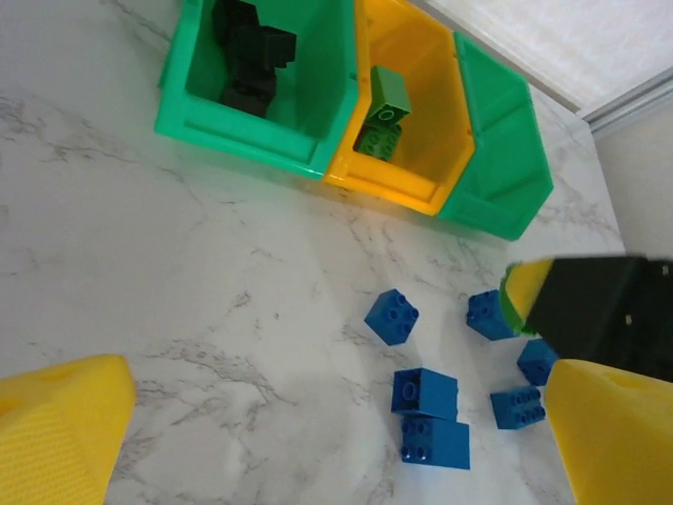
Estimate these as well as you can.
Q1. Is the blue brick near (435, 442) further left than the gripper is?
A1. no

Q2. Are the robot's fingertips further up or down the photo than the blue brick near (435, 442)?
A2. up

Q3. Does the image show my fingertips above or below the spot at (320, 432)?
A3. above

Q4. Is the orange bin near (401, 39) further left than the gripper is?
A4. no

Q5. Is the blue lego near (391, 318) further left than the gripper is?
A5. no

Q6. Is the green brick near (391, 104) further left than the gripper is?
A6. no

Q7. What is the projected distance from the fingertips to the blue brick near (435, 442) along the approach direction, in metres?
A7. 0.117

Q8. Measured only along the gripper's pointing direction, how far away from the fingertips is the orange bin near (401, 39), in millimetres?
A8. 378

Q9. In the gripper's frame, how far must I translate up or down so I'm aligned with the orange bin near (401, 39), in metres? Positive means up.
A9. 0.055

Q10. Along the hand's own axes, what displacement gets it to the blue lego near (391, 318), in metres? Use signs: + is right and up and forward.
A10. [0.039, -0.126, 0.180]

